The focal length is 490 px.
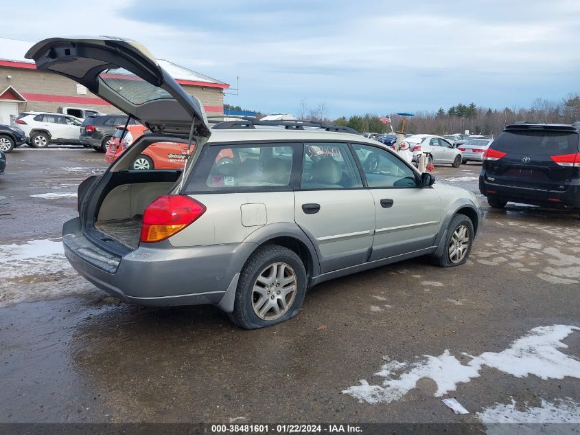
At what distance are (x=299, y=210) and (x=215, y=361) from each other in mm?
1353

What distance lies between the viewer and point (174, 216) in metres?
3.40

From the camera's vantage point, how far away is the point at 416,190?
5230 millimetres

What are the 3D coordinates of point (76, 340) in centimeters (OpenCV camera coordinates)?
(-163, 94, 373)

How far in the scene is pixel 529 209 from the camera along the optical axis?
34.5 feet

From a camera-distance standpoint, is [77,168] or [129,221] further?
[77,168]

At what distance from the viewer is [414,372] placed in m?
3.36

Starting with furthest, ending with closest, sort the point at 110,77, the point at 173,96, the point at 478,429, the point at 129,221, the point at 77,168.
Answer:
1. the point at 77,168
2. the point at 129,221
3. the point at 110,77
4. the point at 173,96
5. the point at 478,429

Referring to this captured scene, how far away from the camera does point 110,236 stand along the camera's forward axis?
430 centimetres

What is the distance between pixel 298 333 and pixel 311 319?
32cm

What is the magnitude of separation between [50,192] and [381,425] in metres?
10.1

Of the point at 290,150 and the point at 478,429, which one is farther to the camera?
the point at 290,150

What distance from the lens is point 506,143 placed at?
923 centimetres

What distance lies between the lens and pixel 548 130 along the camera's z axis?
874 cm

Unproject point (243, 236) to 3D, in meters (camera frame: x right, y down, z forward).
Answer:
(-0.35, 0.14, 3.65)

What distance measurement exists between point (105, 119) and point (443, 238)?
61.6 feet

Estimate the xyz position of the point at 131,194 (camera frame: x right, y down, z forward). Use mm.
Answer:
(-1661, -237, 5121)

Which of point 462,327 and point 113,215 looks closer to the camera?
point 462,327

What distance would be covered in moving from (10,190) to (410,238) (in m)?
9.35

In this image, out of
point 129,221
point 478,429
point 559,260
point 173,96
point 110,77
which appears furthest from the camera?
point 559,260

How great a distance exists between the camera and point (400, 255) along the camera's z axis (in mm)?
5113

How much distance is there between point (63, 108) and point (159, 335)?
31.3m

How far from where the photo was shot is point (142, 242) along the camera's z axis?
349 cm
